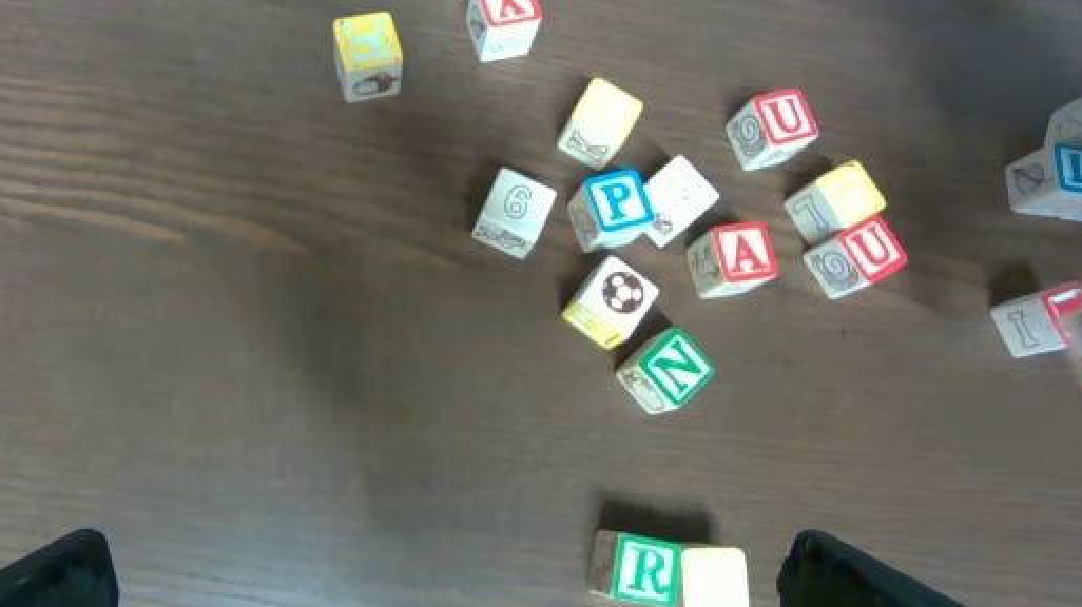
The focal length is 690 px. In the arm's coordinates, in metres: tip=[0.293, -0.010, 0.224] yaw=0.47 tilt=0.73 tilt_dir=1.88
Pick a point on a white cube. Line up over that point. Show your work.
White cube: pixel (517, 203)
Where the gripper would land: (369, 532)
Gap right in the picture ≈ 0.065 m
Gap up in the picture ≈ 0.154 m
Picture right, in the arm's axes = (cos(yaw), sin(yaw)) = (cos(0.47), sin(0.47)) = (0.892, 0.453)
Picture up, in the arm's axes = (-sin(yaw), cos(yaw)) = (-0.453, 0.892)
Move = gap right * picture right + gap up * picture up = 0.065 * (0.892, 0.453) + 0.154 * (-0.453, 0.892) = (-0.012, 0.167) m
Target = tip + move = (0.293, -0.010) + (-0.012, 0.167) = (0.281, 0.157) m
Length of the move = sqrt((-0.012)^2 + 0.167^2) = 0.167 m
Lined up before the move (within 0.02 m)? 0.167 >= 0.02, so no
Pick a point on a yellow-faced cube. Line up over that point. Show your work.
Yellow-faced cube: pixel (368, 53)
Where the gripper would land: (369, 532)
Gap right in the picture ≈ -0.010 m
Gap up in the picture ≈ 0.229 m
Picture right, in the arm's axes = (cos(yaw), sin(yaw)) = (cos(0.47), sin(0.47)) = (0.892, 0.453)
Picture up, in the arm's axes = (-sin(yaw), cos(yaw)) = (-0.453, 0.892)
Move = gap right * picture right + gap up * picture up = -0.010 * (0.892, 0.453) + 0.229 * (-0.453, 0.892) = (-0.113, 0.200) m
Target = tip + move = (0.293, -0.010) + (-0.113, 0.200) = (0.180, 0.190) m
Length of the move = sqrt((-0.113)^2 + 0.200^2) = 0.230 m
Lined up before the move (within 0.02 m)? 0.230 >= 0.02, so no
